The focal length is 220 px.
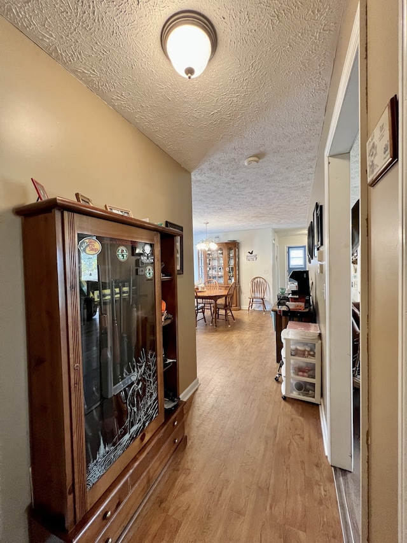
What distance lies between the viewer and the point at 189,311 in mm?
2451

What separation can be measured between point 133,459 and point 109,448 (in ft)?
0.69

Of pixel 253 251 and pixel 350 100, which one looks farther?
pixel 253 251

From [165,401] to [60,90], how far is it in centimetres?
201

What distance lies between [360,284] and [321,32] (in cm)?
120

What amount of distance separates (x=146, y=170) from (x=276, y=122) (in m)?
1.09

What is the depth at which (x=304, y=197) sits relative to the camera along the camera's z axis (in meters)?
3.69

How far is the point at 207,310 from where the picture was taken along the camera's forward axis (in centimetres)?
692

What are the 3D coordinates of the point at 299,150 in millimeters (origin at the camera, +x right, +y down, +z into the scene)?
(937, -1176, 2172)

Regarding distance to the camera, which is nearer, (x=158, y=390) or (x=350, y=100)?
(x=350, y=100)

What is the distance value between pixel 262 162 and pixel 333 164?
107 cm

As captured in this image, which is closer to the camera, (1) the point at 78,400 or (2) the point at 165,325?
(1) the point at 78,400

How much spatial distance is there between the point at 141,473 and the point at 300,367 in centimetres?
164

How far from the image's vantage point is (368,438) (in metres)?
0.72

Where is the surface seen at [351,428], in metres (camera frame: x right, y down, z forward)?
(0.95, 1.00, 1.42)

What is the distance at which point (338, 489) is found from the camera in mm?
1322

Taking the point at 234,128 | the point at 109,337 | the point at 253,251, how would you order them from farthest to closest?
1. the point at 253,251
2. the point at 234,128
3. the point at 109,337

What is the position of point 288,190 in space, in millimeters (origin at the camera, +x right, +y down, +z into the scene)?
(1267, -1206, 3332)

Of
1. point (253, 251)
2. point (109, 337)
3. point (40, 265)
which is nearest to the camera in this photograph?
point (40, 265)

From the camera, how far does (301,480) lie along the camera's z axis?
4.57ft

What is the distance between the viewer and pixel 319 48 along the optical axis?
113cm

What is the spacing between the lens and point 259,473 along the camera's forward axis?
146cm

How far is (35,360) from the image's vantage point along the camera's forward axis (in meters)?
0.94
